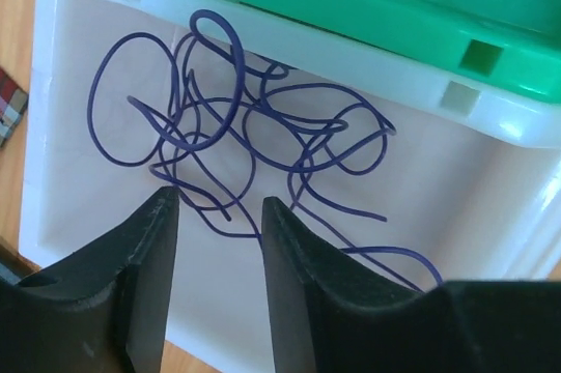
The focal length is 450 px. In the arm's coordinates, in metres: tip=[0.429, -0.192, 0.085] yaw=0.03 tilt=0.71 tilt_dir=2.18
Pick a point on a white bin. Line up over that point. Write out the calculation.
White bin: pixel (499, 172)
Going straight down, the gripper lands at: (279, 151)
Gap right in the picture ≈ 0.086 m
Gap up in the picture ≈ 0.005 m (as if seen from straight overhead; perspective puts the point's pixel below the landing spot)
Picture right, in the arm's axes = (cos(yaw), sin(yaw)) = (cos(0.03), sin(0.03)) = (1.000, 0.030)
Picture up, in the arm's axes = (-sin(yaw), cos(yaw)) = (-0.030, 1.000)
Move = gap right * picture right + gap up * picture up = 0.086 * (1.000, 0.030) + 0.005 * (-0.030, 1.000) = (0.086, 0.008) m
Goal = tip + move = (0.429, -0.192) + (0.086, 0.008) = (0.515, -0.184) m
Distance to move = sqrt(0.086^2 + 0.008^2) = 0.086 m
Lined up before moving (within 0.02 m)? 0.086 >= 0.02, so no
